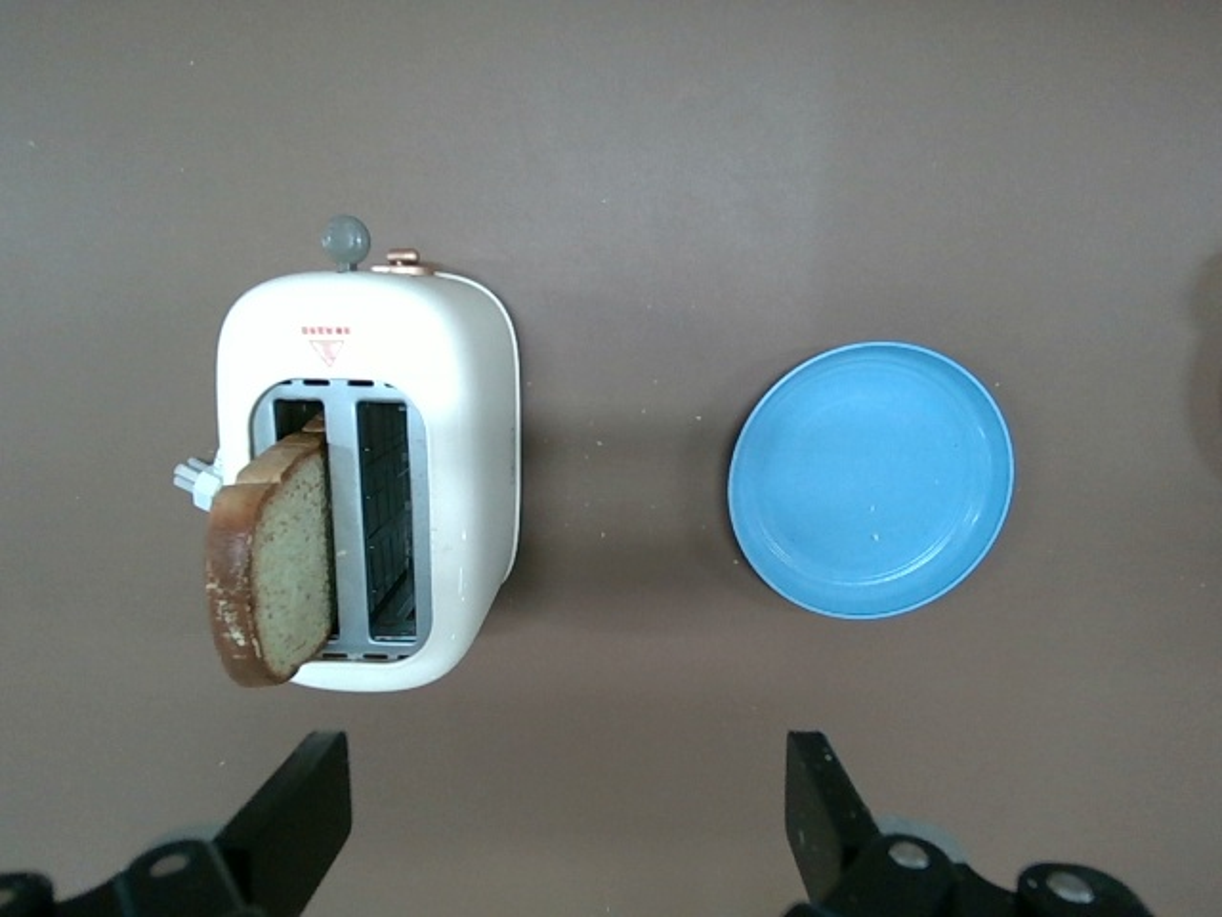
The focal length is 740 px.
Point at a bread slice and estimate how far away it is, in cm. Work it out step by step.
Pixel: (270, 520)
Opposite edges: (263, 454), (274, 683)
Size in the image = √((274 - 263)² + (683 - 454)²) = 229 px
Physical size ≈ 10.5 cm
Distance = focal length · physical size / size in the image = 740 · 10.5 / 229 = 33.9 cm
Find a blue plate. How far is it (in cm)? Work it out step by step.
Pixel: (871, 469)
Opposite edges: (730, 480), (1012, 480)
Size in the image = 1012 - 730 = 282 px
Physical size ≈ 19.7 cm
Distance = focal length · physical size / size in the image = 740 · 19.7 / 282 = 51.7 cm
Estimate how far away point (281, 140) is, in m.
0.486
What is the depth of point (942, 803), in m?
0.597
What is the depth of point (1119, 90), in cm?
47.6
